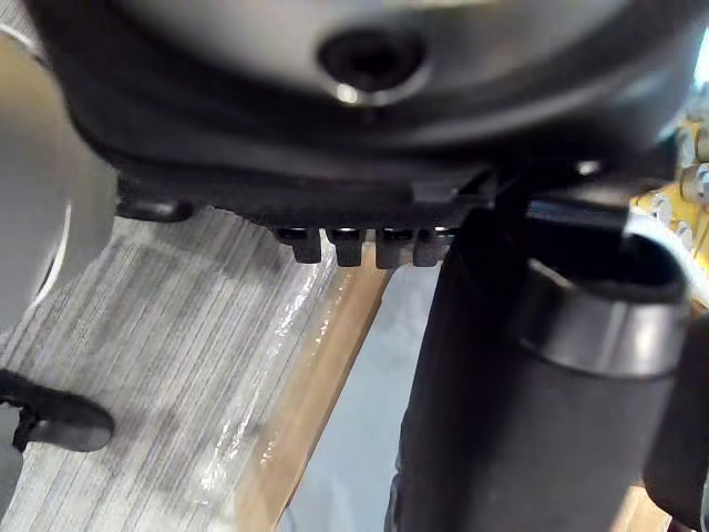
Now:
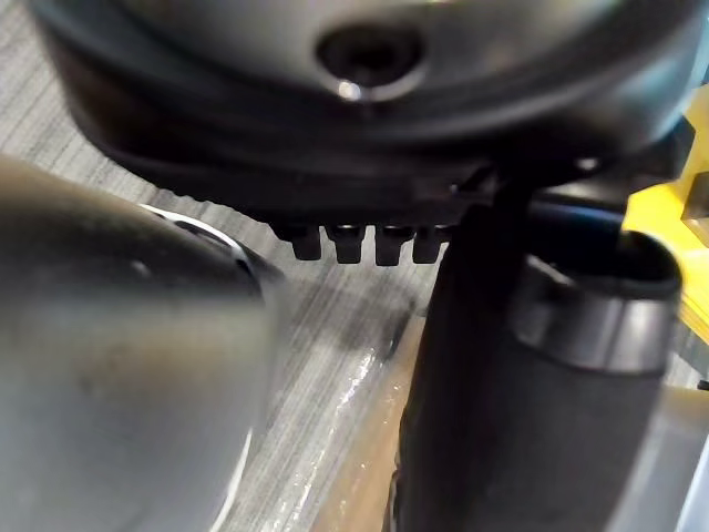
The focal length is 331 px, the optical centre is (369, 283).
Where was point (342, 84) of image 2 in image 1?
moved
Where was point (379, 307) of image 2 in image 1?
hidden
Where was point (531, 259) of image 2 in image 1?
on the gripper
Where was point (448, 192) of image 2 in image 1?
on the gripper
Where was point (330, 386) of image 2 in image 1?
[268, 315]
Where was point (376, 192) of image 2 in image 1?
on the gripper
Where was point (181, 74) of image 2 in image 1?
on the gripper
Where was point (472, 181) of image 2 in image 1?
on the gripper
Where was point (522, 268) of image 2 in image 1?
on the gripper
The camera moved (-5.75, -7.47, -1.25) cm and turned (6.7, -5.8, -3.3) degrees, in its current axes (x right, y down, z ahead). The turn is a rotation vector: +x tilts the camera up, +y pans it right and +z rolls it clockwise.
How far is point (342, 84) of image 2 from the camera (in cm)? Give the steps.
Match in image 1: it moved, so can't triangulate
Estimated depth ~ 4.5 cm
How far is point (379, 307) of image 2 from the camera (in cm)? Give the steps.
Match in image 1: hidden, so can't triangulate
Estimated depth ~ 66.6 cm
